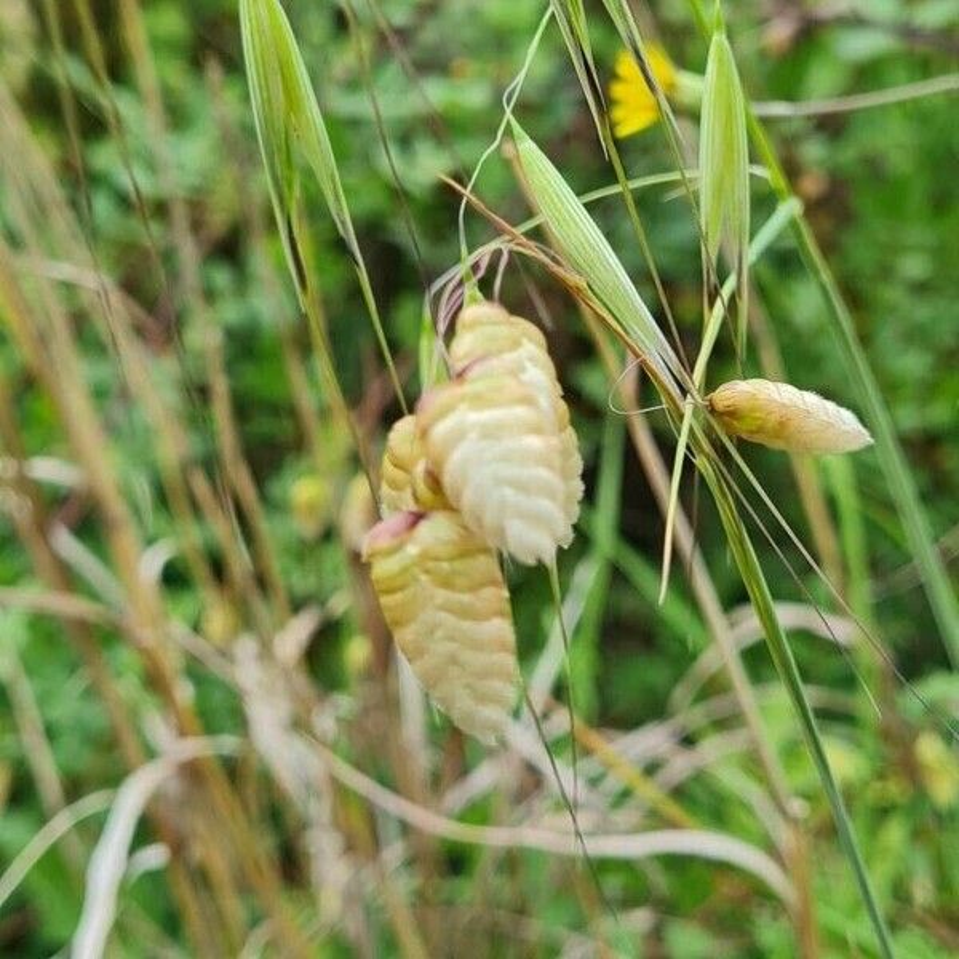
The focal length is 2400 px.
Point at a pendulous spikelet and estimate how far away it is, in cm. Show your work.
Pixel: (448, 616)
Opposite edges: (405, 512), (497, 736)
Apparent span = sqrt((497 - 405)^2 + (736 - 512)^2) = 242 px
Real span: about 1.7 cm
Distance from the camera = focal length * real span / apparent span = 2400 * 1.7 / 242 = 16.9 cm
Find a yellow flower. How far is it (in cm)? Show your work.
Pixel: (636, 90)
Opposite edges: (619, 136), (659, 47)
Apparent span = sqrt((659 - 619)^2 + (136 - 47)^2) = 98 px
Real span: about 1.1 cm
Distance from the camera = focal length * real span / apparent span = 2400 * 1.1 / 98 = 26.9 cm
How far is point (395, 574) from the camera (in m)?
0.169
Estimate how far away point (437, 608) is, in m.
0.168
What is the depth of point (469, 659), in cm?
16.8
